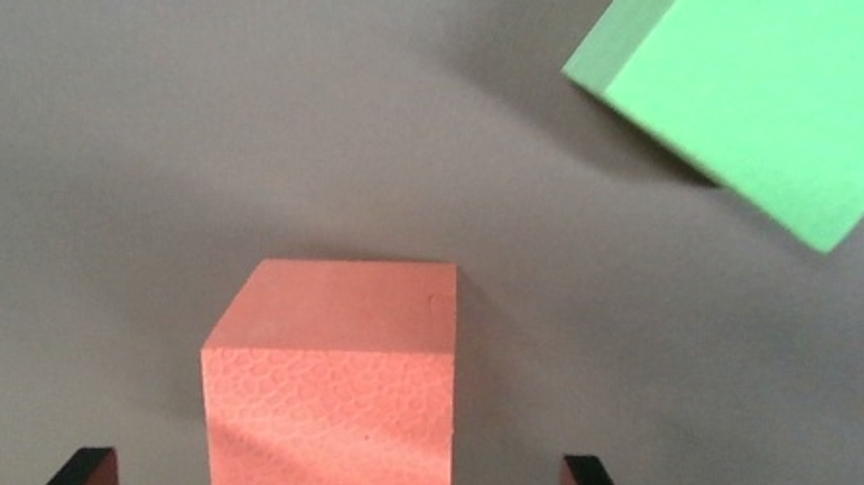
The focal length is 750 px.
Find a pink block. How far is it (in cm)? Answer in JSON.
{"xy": [327, 360], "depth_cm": 17.1}
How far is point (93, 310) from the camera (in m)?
0.24
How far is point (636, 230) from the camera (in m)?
0.22
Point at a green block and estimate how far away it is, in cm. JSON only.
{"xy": [791, 37], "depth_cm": 14.7}
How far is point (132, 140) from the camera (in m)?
0.23
